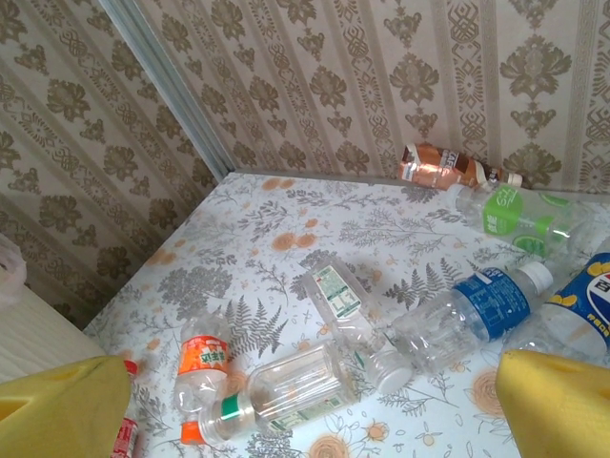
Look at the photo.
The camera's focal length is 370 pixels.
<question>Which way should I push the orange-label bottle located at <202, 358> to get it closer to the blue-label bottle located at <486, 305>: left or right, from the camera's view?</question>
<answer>right</answer>
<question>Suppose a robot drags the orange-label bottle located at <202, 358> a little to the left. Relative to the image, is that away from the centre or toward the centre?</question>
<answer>away from the centre</answer>
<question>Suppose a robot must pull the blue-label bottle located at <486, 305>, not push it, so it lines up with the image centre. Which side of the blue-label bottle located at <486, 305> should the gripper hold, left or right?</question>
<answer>left</answer>
